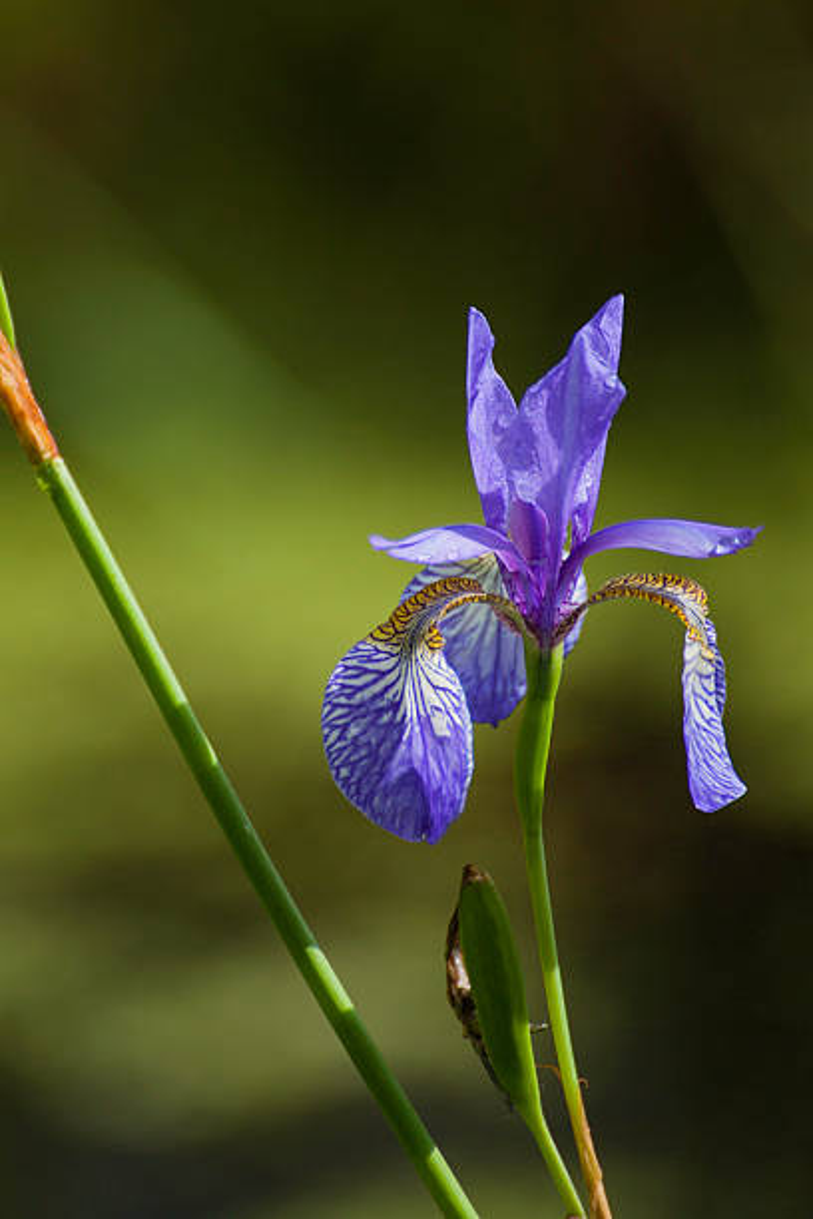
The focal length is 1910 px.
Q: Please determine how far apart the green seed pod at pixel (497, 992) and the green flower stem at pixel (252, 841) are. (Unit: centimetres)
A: roughly 5.0 cm
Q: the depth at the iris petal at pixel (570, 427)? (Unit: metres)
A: roughly 0.315 m
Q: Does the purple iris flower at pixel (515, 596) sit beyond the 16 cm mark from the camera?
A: yep
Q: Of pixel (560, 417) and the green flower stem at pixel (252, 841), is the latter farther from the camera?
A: nope
